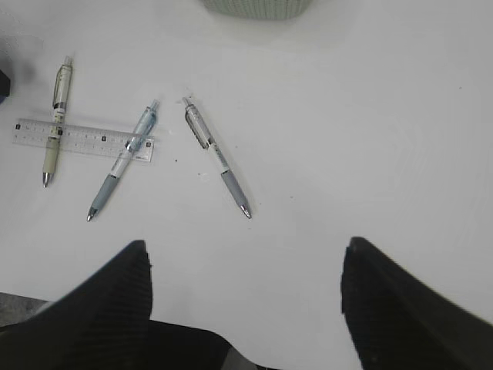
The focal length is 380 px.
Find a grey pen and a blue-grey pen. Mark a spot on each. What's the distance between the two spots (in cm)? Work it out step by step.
Grey pen: pixel (64, 76), depth ≈ 42.9 cm
Blue-grey pen: pixel (194, 119), depth ≈ 40.8 cm
Difference across the image ≈ 15.7 cm
Depth difference = 42.9 − 40.8 = 2.1 cm
Distance = √(difference across the image² + depth difference²) = √(15.7² + 2.1²) = 15.8 cm
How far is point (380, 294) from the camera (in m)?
0.091
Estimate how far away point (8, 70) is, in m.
0.446
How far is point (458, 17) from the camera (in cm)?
39.8
